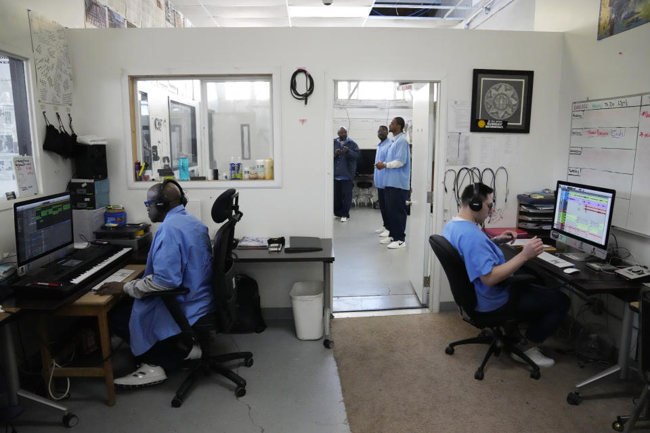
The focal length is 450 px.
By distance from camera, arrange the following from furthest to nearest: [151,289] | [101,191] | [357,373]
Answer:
[101,191], [357,373], [151,289]

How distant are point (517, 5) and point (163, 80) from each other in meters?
4.07

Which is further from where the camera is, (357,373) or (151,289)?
(357,373)

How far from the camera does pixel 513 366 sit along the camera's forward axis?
2928 mm

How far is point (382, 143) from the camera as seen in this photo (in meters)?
5.83

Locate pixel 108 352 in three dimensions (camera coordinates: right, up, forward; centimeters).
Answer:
(-119, -75, 248)

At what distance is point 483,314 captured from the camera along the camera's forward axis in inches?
106

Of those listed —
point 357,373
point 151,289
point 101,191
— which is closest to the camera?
point 151,289

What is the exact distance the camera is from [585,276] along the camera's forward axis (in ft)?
8.43

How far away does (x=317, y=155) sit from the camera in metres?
3.56

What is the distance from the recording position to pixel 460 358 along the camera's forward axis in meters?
3.05

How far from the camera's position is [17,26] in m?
2.77

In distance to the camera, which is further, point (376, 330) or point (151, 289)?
point (376, 330)

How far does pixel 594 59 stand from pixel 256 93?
2.50 metres

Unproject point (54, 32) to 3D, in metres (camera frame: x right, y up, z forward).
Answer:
(-1.92, 1.31, 3.19)

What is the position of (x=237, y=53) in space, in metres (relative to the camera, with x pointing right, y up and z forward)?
(-0.66, 1.24, 3.43)

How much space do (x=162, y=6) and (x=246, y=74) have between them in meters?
2.83

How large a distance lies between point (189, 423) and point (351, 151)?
5.29 metres

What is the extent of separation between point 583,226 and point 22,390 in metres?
3.36

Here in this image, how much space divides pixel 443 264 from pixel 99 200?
2544 millimetres

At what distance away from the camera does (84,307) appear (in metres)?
2.40

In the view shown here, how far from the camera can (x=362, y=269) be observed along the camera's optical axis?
5004mm

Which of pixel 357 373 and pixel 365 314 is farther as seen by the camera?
pixel 365 314
